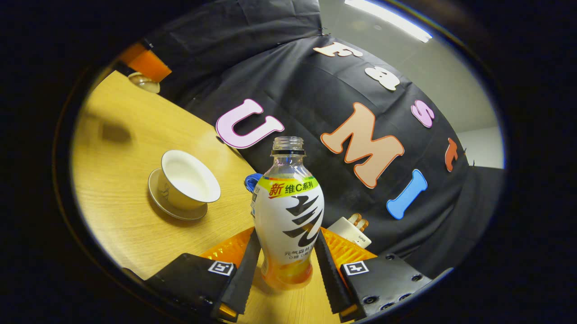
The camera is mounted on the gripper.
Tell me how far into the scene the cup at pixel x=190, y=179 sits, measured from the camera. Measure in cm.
It's 17.3 cm away.

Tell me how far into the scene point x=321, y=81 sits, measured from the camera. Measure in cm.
It's 69.0 cm away.

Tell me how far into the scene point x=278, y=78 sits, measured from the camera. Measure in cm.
It's 74.3 cm away.

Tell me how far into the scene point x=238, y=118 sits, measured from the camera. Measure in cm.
It's 70.5 cm away.

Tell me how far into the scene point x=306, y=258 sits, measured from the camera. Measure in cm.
It's 10.4 cm away.

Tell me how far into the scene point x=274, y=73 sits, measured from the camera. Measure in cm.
It's 73.9 cm away.

